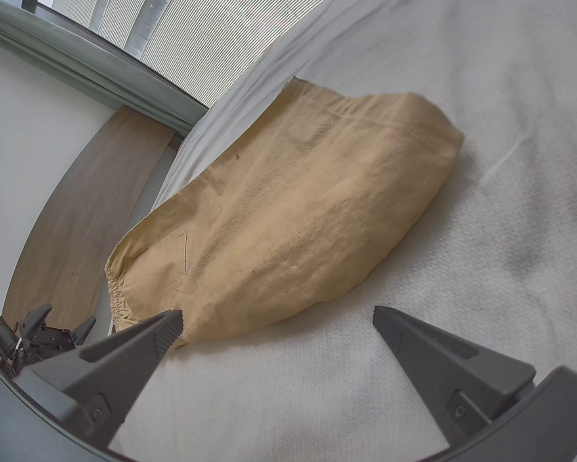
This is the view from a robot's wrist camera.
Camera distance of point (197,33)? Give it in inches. 27.2 inches, roughly.
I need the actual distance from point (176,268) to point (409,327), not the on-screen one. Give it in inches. 10.3 inches or so.
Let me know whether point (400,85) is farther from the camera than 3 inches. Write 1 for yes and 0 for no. 1
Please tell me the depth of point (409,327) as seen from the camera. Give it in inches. Looks like 2.7 inches.
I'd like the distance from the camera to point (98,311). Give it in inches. Point (98,311) sits about 24.6 inches away.
